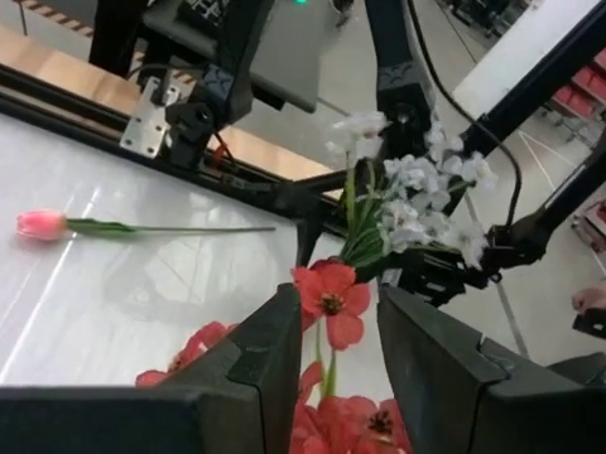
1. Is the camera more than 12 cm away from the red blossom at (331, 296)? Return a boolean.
True
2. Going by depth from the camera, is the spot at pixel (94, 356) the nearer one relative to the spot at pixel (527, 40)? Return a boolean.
True
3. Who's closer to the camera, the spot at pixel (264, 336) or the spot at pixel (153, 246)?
The spot at pixel (264, 336).
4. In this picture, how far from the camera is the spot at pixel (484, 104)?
Around 405.7 cm.
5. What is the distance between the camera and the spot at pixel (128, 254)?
Around 49.1 cm.
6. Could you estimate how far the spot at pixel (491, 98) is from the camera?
Around 400.1 cm.
